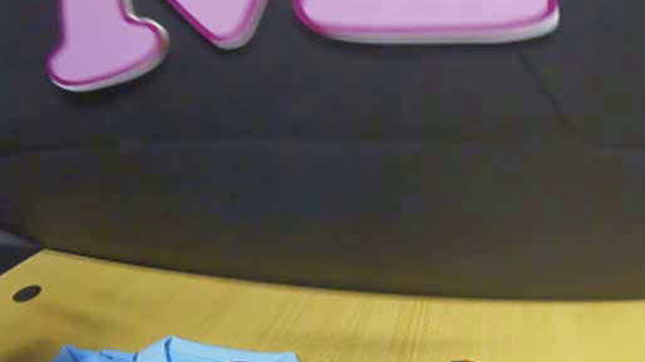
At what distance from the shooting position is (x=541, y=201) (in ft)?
1.01

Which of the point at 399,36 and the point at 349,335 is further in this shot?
the point at 349,335

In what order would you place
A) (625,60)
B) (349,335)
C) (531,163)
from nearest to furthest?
1. (625,60)
2. (531,163)
3. (349,335)

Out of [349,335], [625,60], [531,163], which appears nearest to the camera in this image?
[625,60]

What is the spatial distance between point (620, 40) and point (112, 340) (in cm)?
61.0

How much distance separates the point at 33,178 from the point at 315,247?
1.270 ft

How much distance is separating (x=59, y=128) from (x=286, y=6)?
28.7 centimetres

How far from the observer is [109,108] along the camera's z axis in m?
0.34

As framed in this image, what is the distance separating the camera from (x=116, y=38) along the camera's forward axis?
289mm

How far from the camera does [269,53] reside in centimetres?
28.3

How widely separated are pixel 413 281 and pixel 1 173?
571 mm

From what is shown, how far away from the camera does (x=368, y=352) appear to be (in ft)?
1.18

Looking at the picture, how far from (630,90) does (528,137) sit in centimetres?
9.5

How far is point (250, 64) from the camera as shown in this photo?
11.46 inches

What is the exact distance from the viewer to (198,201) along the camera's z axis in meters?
0.40

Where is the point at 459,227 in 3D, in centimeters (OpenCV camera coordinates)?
(12.5, 4.7, 34.7)

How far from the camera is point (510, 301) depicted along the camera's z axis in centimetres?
39.8

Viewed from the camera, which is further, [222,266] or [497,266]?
[222,266]

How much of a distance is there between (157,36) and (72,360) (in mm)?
406

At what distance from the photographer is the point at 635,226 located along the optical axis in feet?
0.95

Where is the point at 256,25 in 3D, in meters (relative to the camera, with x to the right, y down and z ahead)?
(-0.049, -0.129, 0.271)

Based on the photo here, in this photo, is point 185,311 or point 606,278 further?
point 185,311

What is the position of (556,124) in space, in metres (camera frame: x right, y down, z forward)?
(0.175, -0.052, 0.264)
